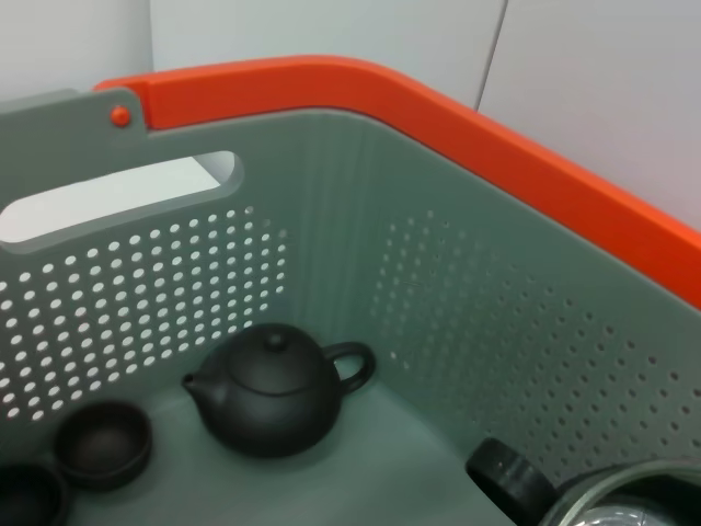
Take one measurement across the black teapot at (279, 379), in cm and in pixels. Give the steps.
Actual size ≈ 7.3 cm
Endpoints: (236, 334), (328, 430)
Apparent size = √((328 − 236)² + (430 − 334)²) = 133 px
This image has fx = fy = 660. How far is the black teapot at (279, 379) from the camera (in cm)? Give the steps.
Depth = focal length × actual size ÷ apparent size = 660 × 7.3 ÷ 133 = 36.2 cm
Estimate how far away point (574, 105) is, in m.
0.322
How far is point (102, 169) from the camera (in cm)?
27.7
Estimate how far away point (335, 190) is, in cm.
36.1
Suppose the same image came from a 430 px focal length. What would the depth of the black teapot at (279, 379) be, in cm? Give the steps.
Depth = focal length × actual size ÷ apparent size = 430 × 7.3 ÷ 133 = 23.6 cm
